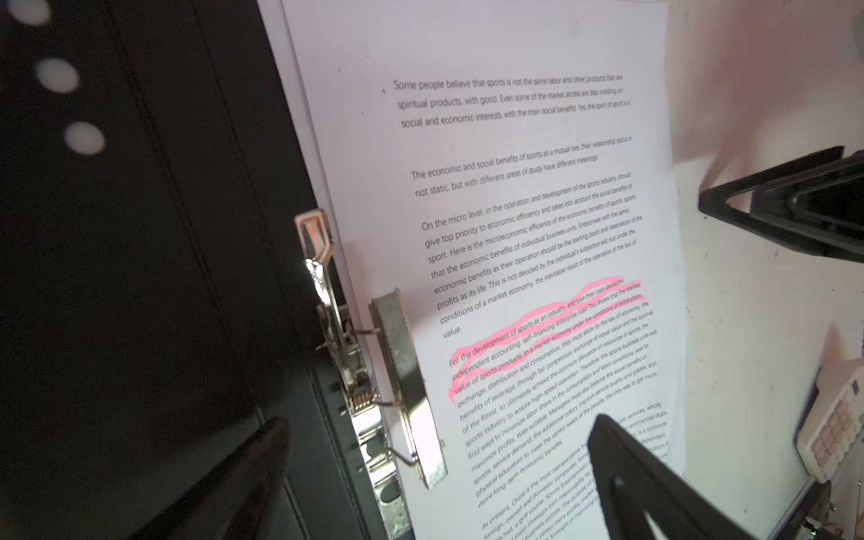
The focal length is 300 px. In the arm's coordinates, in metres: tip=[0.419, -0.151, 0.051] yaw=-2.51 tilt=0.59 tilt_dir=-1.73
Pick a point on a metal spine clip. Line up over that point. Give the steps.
Metal spine clip: pixel (364, 403)
Spot straight below the gripper: (412, 416)
Offset right in the image ≈ -0.012 m
Offset up in the image ≈ -0.003 m
Image right, in the arm's axes = (cos(yaw), sin(yaw)) = (cos(-2.51), sin(-2.51)) = (-0.807, -0.590)
Image up, in the arm's axes = (-sin(yaw), cos(yaw)) = (0.590, -0.807)
Move = offset right · image right + offset up · image up = -0.012 · (-0.807, -0.590) + (-0.003) · (0.590, -0.807) = (0.008, 0.010) m
Target = tip + move = (0.419, -0.151) + (0.008, 0.010) = (0.427, -0.141) m
Distance to move = √(0.008² + 0.010²) = 0.013 m
Lined up to begin with (within 0.02 m)? 0.013 < 0.02, so yes
